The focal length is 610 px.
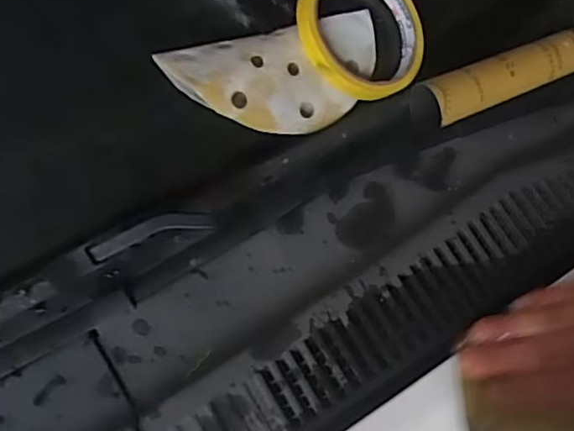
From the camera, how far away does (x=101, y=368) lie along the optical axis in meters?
0.37

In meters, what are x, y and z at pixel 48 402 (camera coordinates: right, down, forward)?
(-0.128, 0.104, 0.358)

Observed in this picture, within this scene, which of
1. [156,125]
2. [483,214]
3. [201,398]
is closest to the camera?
[201,398]

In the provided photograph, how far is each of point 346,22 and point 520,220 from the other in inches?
7.09

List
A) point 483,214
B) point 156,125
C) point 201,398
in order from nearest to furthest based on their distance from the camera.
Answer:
1. point 201,398
2. point 483,214
3. point 156,125

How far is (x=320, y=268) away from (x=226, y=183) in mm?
79

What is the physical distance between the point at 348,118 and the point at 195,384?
0.646ft

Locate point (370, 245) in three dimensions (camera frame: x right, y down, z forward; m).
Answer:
(0.055, 0.020, 0.396)

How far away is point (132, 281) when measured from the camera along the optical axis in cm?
38.7

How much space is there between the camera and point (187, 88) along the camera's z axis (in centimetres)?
37.7

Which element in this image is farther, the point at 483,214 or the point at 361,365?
the point at 483,214

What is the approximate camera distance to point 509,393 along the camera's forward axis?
0.32 metres

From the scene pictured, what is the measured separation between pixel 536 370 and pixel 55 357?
0.27m

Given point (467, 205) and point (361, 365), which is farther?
point (467, 205)

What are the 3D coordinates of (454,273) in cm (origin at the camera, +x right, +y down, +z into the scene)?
(10.7, 3.7, 37.5)

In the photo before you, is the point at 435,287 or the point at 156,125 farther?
the point at 156,125

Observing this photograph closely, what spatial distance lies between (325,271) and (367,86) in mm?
127

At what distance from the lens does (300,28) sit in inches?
15.91

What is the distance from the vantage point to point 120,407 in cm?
35.9

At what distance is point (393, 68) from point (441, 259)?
5.67 inches

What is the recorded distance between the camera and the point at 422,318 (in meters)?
0.36

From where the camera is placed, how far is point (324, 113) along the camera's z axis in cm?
41.2

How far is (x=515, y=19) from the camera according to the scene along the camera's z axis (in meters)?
0.48
